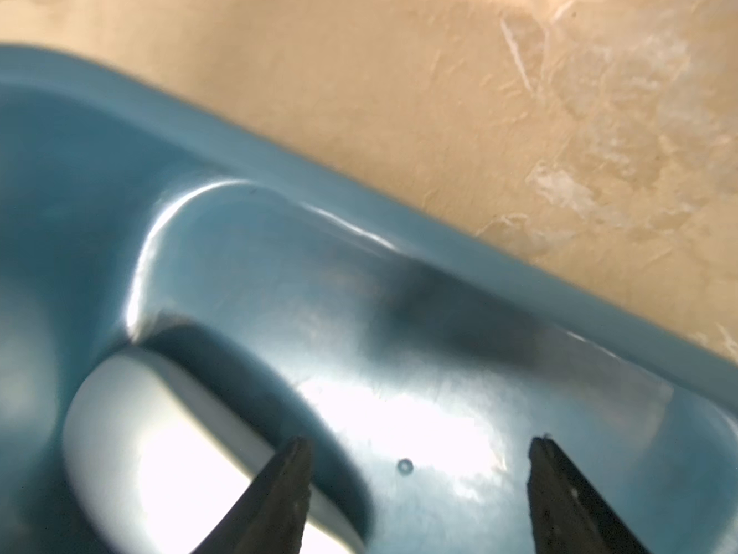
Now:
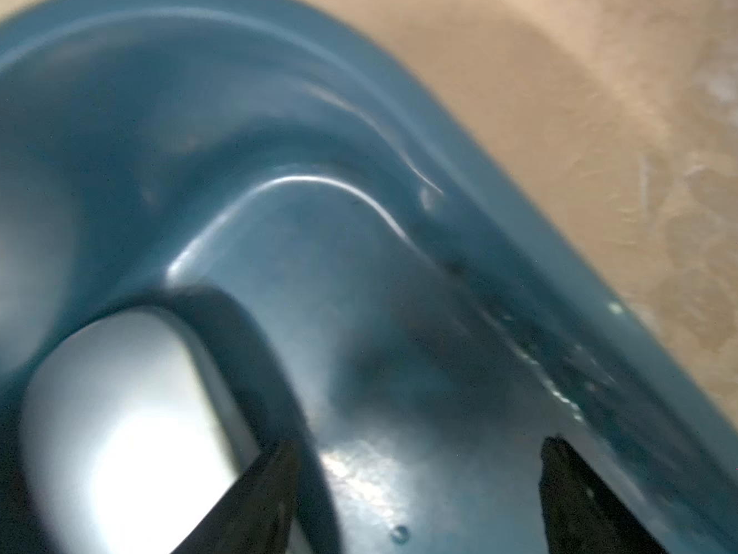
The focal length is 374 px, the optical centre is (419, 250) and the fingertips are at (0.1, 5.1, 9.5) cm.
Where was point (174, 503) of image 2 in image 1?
[198, 497]
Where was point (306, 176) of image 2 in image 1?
[203, 188]
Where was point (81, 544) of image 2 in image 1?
[137, 544]
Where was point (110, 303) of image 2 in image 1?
[95, 357]
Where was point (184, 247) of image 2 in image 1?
[130, 290]
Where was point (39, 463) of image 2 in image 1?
[91, 494]
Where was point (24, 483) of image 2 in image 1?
[82, 509]
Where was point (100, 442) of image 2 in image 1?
[131, 469]
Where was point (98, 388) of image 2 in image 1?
[113, 427]
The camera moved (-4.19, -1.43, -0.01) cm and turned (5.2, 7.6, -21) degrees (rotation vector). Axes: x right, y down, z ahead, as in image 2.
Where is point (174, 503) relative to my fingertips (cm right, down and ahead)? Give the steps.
Same point in image 1: (198, 497)
Lens distortion: small
Without the rotation = (198, 497) rotated by (-5.2, -7.6, 21) degrees = (11, 455)
Disparity in x = 11 - 174 = -163 px
Pixels from centre = 11 - 419 = -408 px
Depth = (focal length * move right - pixels from centre * move ahead) / disparity = (374 * (-4.19) - (-408) * (-0.01)) / (-163) = (-1567.06 - 4.08) / (-163) = -1571.14 / (-163) = 9.6 cm
Right of the camera ≈ -6.4 cm
Down from the camera ≈ 6.1 cm
Offset = (right, down, depth) - fingertips = (-6.4, 6.1, 9.6) - (0.1, 5.1, 9.5) = (-6.5, 1.0, 0.1) cm
Would the fingertips close on that exact spot? no
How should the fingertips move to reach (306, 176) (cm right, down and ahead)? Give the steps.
Same point in image 1: (203, 188)
Lens distortion: small
Without the rotation = (203, 188) rotated by (-5.2, -7.6, 21) degrees = (172, 131)
Disparity in x = 172 - 306 = -134 px
Pixels from centre = 172 - 419 = -247 px
Depth = (focal length * move right - pixels from centre * move ahead) / disparity = (374 * (-4.19) - (-247) * (-0.01)) / (-134) = (-1567.06 - 2.47) / (-134) = -1569.53 / (-134) = 11.7 cm
Right of the camera = (x - centre x) * depth / focal length = (306 - 419) * 11.7 / 374 = -3.5 cm
Down from the camera = (y - centre y) * depth / focal length = (176 - 250) * 11.7 / 374 = -2.3 cm
Offset = (right, down, depth) - fingertips = (-3.5, -2.3, 11.7) - (0.1, 5.1, 9.5) = (-3.6, -7.4, 2.2) cm
Would the fingertips close on that exact spot? no
